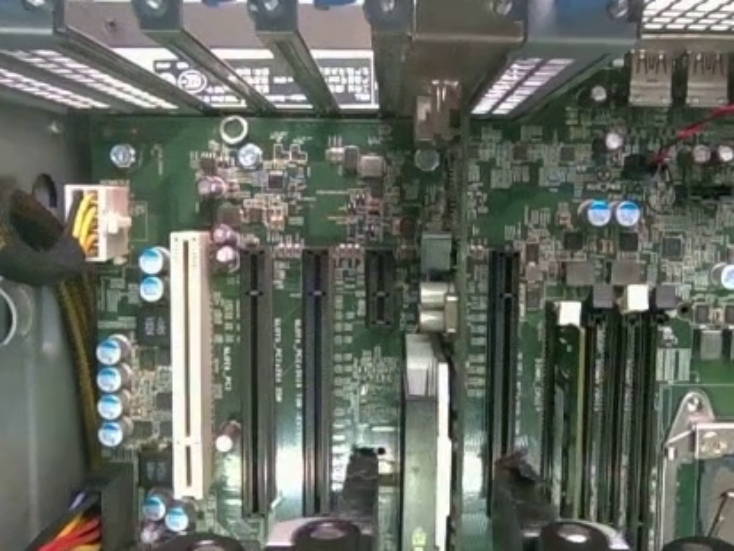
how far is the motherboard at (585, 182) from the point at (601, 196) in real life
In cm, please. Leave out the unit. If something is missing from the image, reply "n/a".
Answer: 0.7
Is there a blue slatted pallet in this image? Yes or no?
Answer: No
